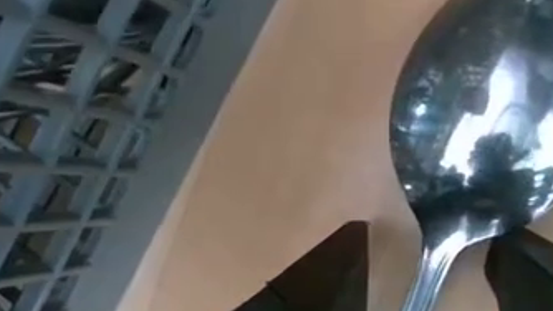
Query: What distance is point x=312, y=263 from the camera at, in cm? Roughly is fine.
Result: roughly 9 cm
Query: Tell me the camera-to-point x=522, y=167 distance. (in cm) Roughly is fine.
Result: roughly 9 cm
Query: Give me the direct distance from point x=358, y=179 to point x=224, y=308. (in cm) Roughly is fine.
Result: roughly 4 cm
